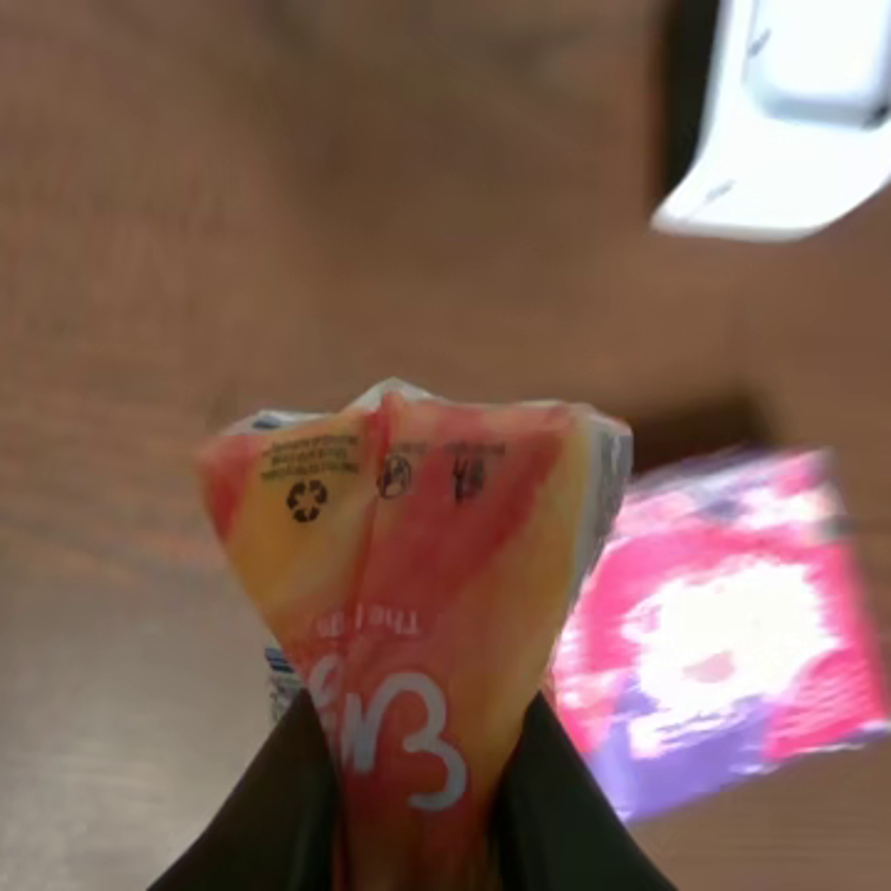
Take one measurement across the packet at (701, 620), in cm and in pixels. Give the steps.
Physical span ~ 12.3 cm
Edge pixels: (653, 475), (753, 775)
Span in the image = sqrt((753 - 653)**2 + (775 - 475)**2) = 316 px
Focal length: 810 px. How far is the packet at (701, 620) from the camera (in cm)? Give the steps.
Distance from the camera = focal length * physical span / span in the image = 810 * 12.3 / 316 = 31.5 cm
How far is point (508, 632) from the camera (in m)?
0.077
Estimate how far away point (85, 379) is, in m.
0.322
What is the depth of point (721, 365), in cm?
37.2
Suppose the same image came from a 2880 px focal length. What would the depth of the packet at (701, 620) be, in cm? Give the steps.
Distance from the camera = focal length * physical span / span in the image = 2880 * 12.3 / 316 = 112.1 cm
